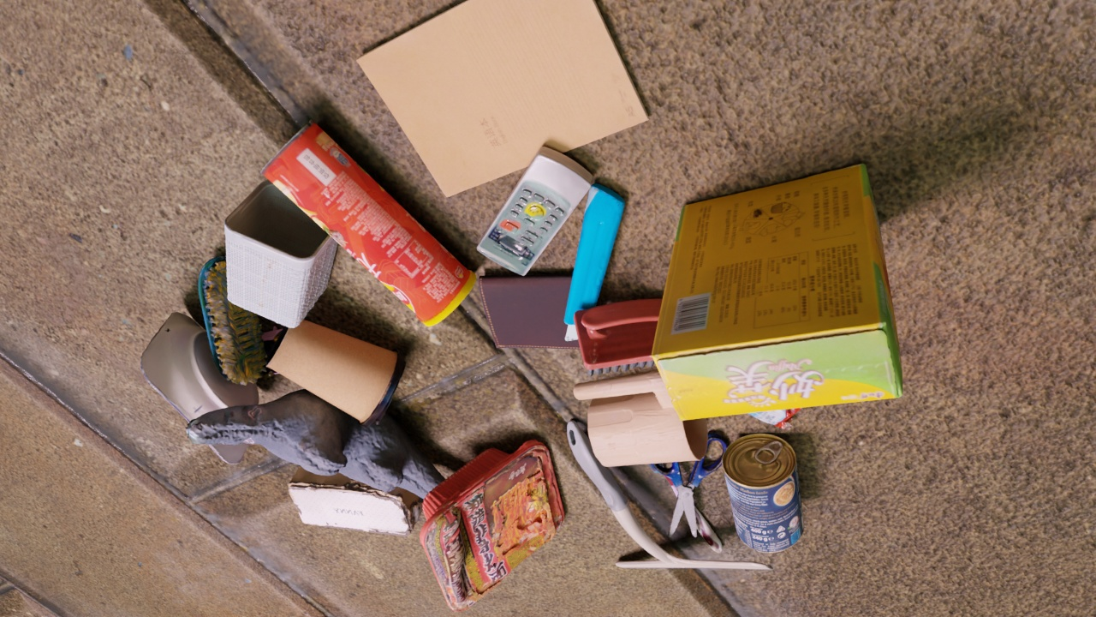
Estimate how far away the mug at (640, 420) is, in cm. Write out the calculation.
Edge pixels: (586, 422), (707, 422)
Physical size parallel to the image plane ≈ 12.3 cm
Apparent size = 707 - 586 = 121 px
Focal length ≈ 790 px
Depth = focal length · physical size / apparent size = 790 · 12.3 / 121 = 80.3 cm
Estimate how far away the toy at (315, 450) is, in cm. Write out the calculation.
Edge pixels: (192, 419), (440, 483)
Physical size parallel to the image plane ≈ 29.4 cm
Apparent size = √((440 - 192)² + (483 - 419)²) = 256 px
Depth = focal length · physical size / apparent size = 790 · 29.4 / 256 = 90.7 cm
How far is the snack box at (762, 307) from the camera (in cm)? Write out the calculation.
Edge pixels: (778, 183), (778, 409)
Physical size parallel to the image plane ≈ 17.5 cm
Apparent size = 409 - 183 = 226 px
Depth = focal length · physical size / apparent size = 790 · 17.5 / 226 = 61.2 cm
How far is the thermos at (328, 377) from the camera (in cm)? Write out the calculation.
Edge pixels: (277, 343), (392, 396)
Physical size parallel to the image plane ≈ 13.8 cm
Apparent size = √((392 - 277)² + (396 - 343)²) = 127 px
Depth = focal length · physical size / apparent size = 790 · 13.8 / 127 = 85.8 cm
